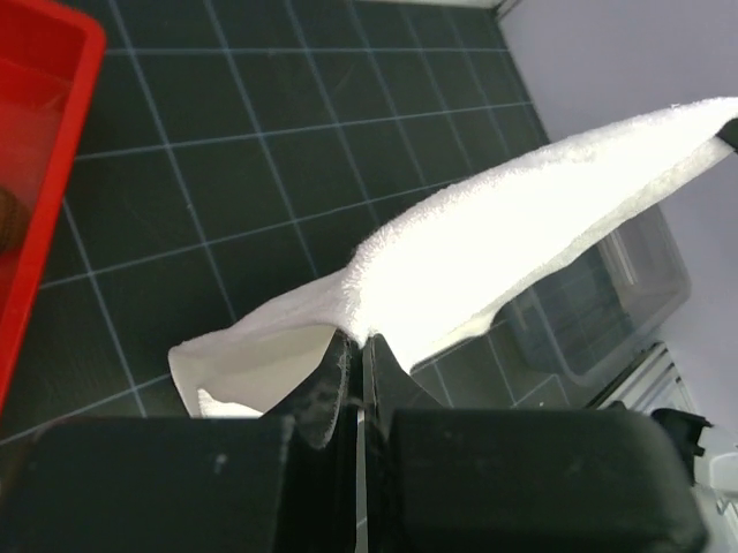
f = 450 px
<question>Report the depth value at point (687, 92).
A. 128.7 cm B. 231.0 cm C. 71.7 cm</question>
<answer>C</answer>
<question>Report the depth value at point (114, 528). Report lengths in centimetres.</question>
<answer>2.9 cm.</answer>
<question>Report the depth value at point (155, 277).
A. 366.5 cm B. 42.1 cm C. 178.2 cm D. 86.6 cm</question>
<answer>B</answer>
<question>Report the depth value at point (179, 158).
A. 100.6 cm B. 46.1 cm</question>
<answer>B</answer>
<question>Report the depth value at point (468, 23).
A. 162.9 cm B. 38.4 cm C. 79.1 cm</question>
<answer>C</answer>
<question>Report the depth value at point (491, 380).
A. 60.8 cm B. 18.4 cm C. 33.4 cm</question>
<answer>A</answer>
